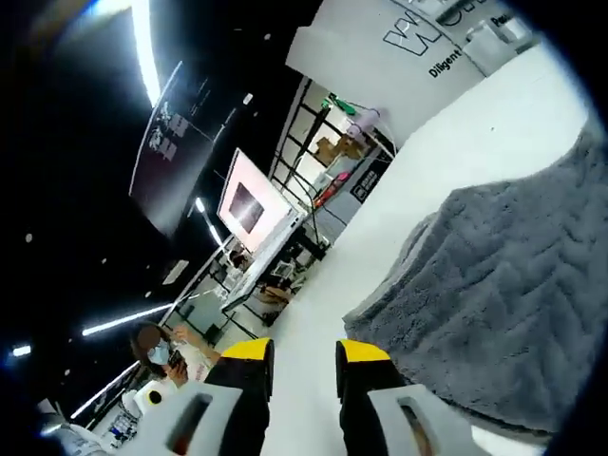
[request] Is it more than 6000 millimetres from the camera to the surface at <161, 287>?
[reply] no
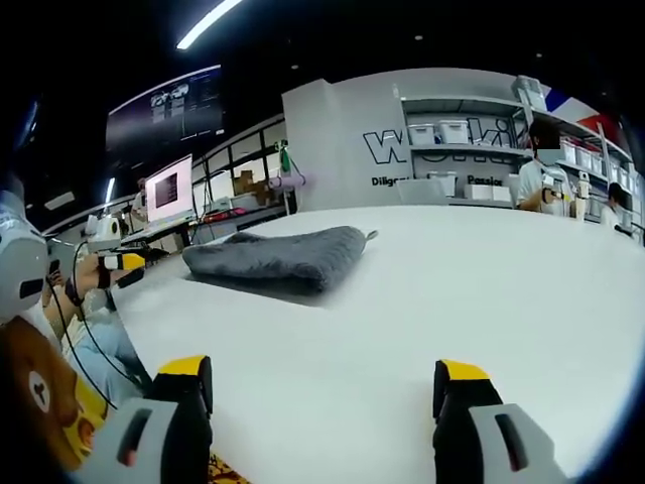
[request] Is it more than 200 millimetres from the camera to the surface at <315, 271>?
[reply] yes
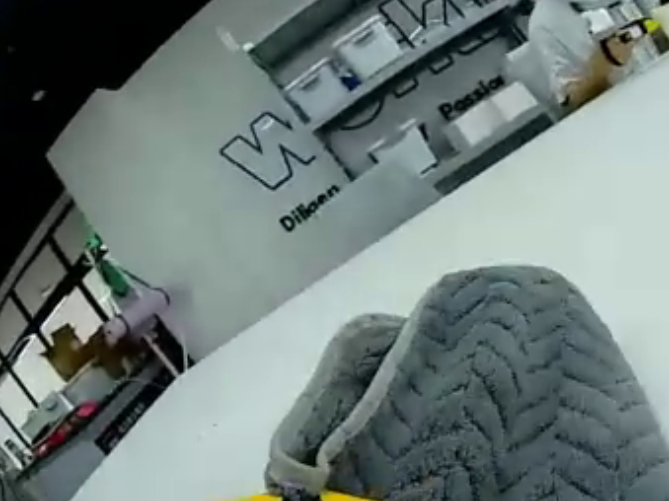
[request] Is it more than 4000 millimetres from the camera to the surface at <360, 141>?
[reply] no
